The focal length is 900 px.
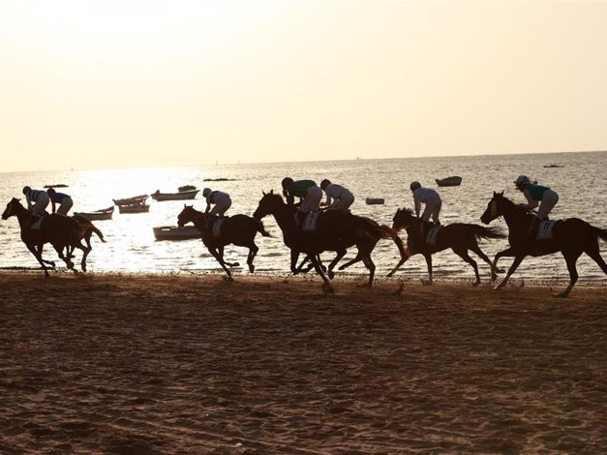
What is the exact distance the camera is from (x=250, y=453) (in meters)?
8.30

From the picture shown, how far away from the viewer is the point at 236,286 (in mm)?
22599

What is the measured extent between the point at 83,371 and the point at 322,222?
9.32 m

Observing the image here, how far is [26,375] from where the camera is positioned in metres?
11.5

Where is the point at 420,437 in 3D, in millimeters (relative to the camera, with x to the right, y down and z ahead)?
(1139, 2037, 8730)

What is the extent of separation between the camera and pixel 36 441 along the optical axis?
8.65 m

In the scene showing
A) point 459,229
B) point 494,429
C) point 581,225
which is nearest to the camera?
point 494,429

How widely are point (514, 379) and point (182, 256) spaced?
1288 inches

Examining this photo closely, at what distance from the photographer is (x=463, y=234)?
22.7 metres

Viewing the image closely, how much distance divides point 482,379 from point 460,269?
20116 mm

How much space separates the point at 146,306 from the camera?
17990mm

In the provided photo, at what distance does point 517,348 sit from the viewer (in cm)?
1284

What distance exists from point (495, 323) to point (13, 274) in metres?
18.6

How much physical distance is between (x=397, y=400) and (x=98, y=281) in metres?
15.7

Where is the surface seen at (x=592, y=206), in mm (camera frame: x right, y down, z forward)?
(23915, -1719, 74047)

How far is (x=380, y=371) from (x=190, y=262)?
2760 centimetres

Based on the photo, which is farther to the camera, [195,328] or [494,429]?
[195,328]

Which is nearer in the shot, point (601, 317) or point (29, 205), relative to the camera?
point (601, 317)

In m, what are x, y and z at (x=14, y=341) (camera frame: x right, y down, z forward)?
(-4.46, 1.75, 13.92)

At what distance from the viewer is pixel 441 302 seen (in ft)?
59.3

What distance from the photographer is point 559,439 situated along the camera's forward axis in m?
8.52

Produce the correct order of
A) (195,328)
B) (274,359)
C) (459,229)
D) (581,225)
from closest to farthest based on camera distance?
(274,359) < (195,328) < (581,225) < (459,229)

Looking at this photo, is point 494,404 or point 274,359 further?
point 274,359
